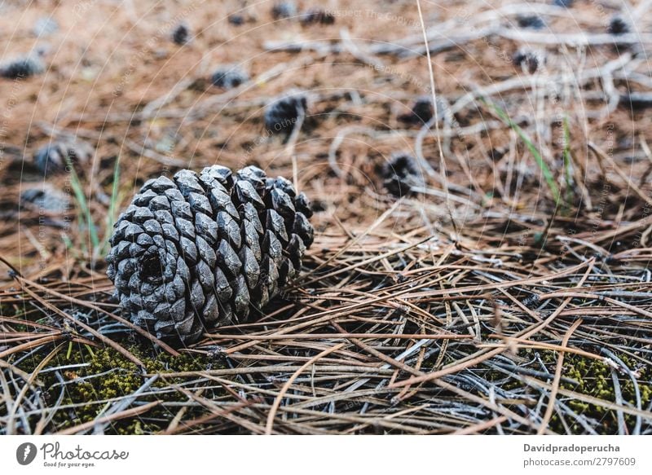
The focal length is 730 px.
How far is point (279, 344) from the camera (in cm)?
33.5
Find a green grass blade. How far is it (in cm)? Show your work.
Location: (531, 150)
Edges: (483, 99), (559, 198)
Size in the image = sqrt((559 - 483)**2 + (198 - 99)**2) = 125 px
True size ~ 7.5 cm
Depth = focal length * true size / size in the image = 730 * 7.5 / 125 = 43.8 cm
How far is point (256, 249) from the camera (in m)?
0.337
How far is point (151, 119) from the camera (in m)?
0.562
